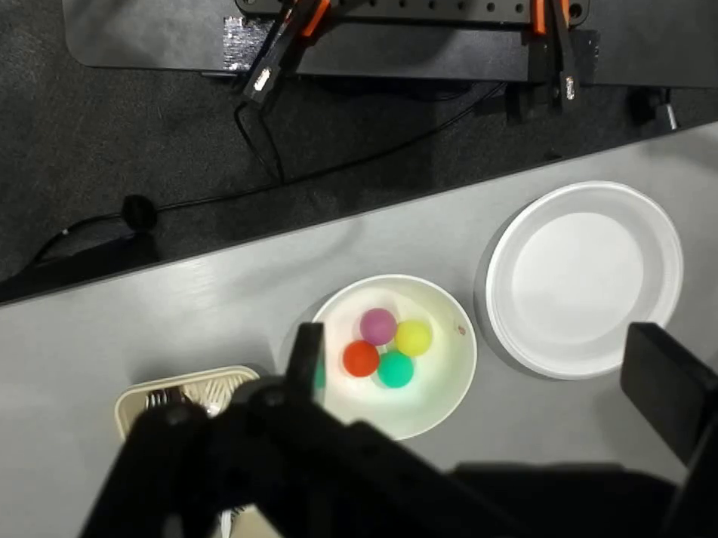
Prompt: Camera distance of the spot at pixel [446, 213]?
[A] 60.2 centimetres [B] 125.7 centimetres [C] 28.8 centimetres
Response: [A]

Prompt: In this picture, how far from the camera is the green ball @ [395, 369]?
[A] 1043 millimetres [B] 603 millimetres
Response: [B]

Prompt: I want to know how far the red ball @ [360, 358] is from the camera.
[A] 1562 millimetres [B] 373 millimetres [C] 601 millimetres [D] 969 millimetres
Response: [C]

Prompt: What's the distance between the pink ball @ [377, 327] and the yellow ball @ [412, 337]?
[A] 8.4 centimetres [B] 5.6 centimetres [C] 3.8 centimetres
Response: [C]

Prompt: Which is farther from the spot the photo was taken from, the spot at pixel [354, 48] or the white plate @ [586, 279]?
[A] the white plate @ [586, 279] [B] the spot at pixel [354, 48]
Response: [A]

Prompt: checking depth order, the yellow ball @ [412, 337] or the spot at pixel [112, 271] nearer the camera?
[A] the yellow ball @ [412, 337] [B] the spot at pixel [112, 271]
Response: [A]

